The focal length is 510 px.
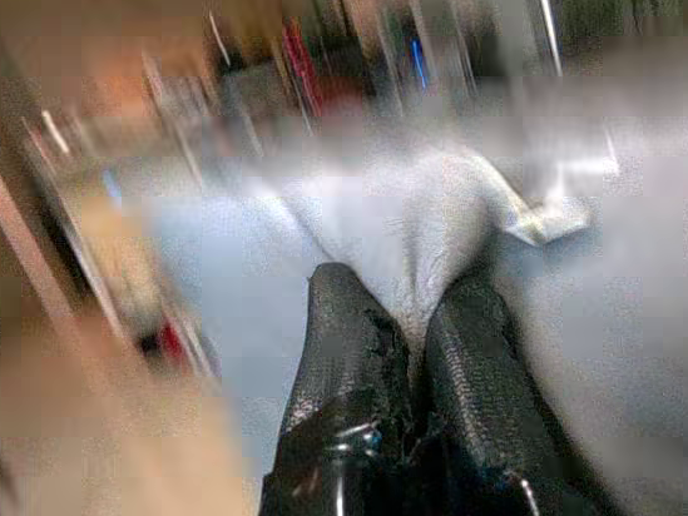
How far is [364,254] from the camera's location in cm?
8.7

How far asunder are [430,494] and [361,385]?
0.053ft

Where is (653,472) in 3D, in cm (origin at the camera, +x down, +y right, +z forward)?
(3.0, 4.4, 7.1)

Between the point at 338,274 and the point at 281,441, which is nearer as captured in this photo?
the point at 281,441

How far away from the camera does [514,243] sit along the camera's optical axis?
0.282 feet

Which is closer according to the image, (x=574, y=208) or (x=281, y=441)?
(x=281, y=441)

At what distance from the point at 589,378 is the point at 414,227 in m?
0.04

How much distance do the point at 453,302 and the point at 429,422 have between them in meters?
0.02

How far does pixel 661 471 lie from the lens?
70 mm

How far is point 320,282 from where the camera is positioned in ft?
0.28

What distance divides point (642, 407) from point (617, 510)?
15 mm

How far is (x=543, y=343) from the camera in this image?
8.3cm

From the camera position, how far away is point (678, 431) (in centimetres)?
6.9

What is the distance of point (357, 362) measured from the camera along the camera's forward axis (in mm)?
66

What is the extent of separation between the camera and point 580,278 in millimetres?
80

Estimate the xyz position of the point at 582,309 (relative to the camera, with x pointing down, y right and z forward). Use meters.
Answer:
(0.008, 0.038, 0.079)

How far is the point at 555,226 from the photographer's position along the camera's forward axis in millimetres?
84

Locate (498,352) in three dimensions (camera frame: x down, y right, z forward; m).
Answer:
(0.012, 0.020, 0.066)
